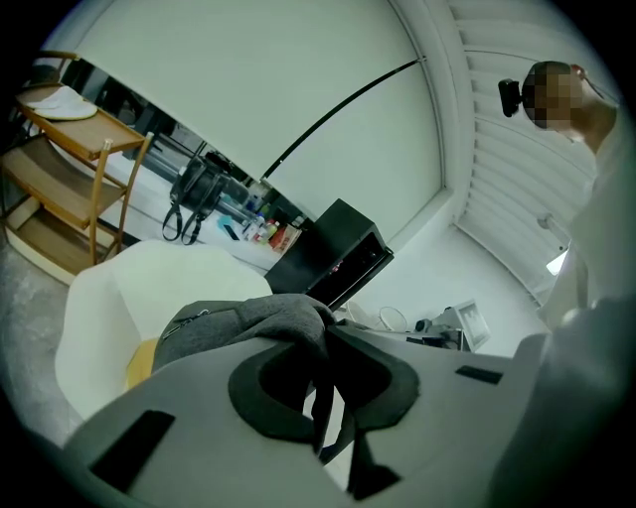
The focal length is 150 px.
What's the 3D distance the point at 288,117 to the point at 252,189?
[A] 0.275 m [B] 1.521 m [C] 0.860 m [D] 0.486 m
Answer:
C
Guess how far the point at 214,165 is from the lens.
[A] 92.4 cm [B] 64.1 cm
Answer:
B
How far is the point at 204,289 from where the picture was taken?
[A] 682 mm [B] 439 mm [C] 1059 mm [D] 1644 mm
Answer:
B
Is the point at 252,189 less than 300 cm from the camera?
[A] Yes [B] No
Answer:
A
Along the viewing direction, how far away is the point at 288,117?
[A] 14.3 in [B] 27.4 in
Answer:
B
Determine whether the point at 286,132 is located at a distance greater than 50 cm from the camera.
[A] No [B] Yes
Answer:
B
